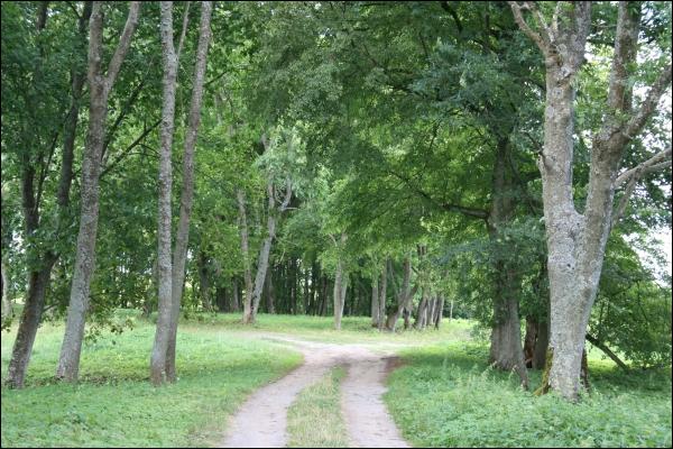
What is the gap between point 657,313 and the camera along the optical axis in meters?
18.4

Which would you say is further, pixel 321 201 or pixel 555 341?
pixel 321 201

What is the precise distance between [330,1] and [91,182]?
23.6ft

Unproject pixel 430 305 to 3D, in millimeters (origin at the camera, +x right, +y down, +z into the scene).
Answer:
(8015, 6959, 53875)

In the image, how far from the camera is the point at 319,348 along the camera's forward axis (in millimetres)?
25688

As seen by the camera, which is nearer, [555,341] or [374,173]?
[555,341]

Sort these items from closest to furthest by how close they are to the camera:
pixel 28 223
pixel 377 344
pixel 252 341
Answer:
1. pixel 28 223
2. pixel 252 341
3. pixel 377 344

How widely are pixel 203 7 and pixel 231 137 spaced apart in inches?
230

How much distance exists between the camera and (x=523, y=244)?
15.4 m

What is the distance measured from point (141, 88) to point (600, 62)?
45.5 ft

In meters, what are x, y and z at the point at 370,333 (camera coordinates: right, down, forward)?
(2.03, 6.48, 37.31)

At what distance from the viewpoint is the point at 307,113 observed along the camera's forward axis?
16609 millimetres

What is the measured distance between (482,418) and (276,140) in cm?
2242

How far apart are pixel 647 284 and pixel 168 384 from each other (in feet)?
44.6

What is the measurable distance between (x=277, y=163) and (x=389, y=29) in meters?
14.1

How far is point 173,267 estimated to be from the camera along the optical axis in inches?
598

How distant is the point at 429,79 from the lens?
1543 centimetres

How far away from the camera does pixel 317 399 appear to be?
12.7 meters

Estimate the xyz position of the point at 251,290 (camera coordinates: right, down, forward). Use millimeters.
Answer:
(-5091, 3944, 37844)

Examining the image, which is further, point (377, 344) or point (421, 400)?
point (377, 344)

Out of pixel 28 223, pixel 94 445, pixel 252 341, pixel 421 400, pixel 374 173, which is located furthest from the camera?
pixel 252 341

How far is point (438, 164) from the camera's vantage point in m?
20.7

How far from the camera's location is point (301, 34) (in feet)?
51.8
